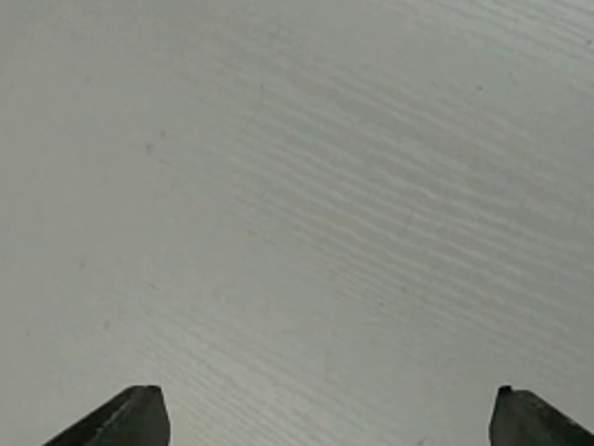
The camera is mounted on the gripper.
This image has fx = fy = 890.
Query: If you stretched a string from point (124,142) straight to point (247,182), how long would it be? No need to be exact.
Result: That's roughly 5 cm.
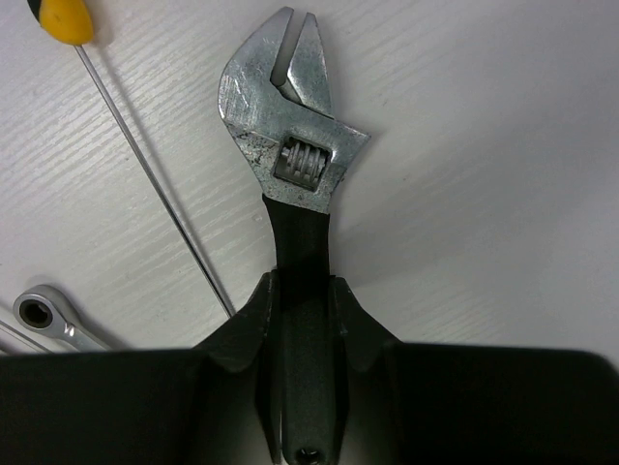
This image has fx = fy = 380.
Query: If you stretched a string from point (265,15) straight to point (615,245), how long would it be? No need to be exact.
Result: That's roughly 15 cm.
